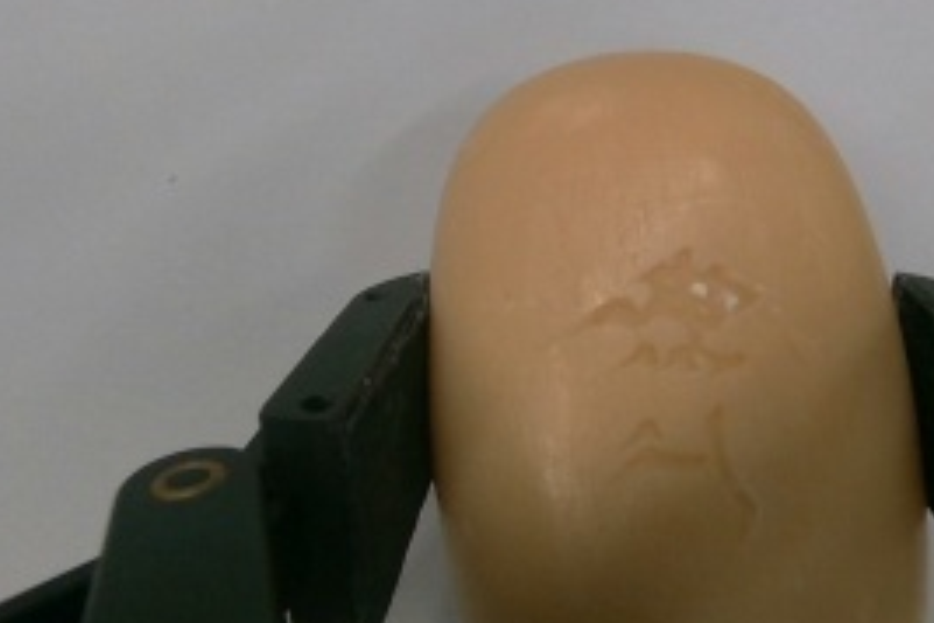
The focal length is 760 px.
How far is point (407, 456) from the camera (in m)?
0.082
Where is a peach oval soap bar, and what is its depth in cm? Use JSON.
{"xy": [673, 418], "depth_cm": 7.6}
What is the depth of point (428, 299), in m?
0.092
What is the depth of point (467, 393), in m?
0.082
